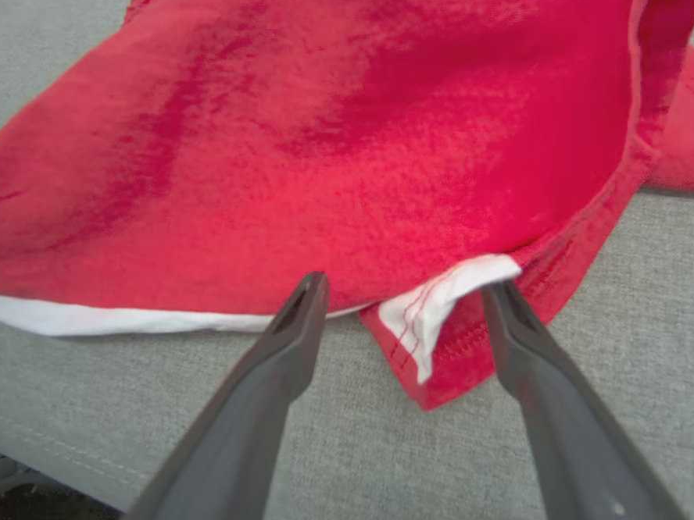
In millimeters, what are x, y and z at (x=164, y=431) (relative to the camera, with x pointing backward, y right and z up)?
(-149, -67, -63)

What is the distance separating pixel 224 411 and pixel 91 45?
26.9 centimetres

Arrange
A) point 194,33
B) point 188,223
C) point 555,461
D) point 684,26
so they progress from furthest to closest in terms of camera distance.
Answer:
point 188,223 → point 194,33 → point 684,26 → point 555,461

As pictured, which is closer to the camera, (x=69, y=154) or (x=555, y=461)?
(x=555, y=461)

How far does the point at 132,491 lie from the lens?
14.8cm

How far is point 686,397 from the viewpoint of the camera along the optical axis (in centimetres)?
10.2

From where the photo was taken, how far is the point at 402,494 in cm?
12.0

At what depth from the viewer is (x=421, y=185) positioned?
0.396 ft

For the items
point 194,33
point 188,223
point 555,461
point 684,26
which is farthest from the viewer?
point 188,223

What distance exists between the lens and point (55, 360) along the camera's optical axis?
17.2cm

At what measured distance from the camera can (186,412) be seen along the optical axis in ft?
0.486

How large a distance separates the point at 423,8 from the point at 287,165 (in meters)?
0.066

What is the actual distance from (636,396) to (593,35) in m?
0.105

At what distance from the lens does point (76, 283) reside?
0.505ft

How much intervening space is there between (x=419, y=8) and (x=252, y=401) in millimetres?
107

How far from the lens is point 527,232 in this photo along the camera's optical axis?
0.107 meters

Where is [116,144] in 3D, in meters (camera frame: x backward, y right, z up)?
(-0.132, -0.075, 0.038)

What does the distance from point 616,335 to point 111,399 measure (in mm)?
185

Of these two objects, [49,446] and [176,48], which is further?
[49,446]

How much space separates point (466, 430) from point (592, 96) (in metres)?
0.106

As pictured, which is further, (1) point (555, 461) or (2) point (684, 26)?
(2) point (684, 26)

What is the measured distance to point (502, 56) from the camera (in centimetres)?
10.8

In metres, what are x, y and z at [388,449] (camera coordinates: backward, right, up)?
(-0.124, 0.013, -0.061)
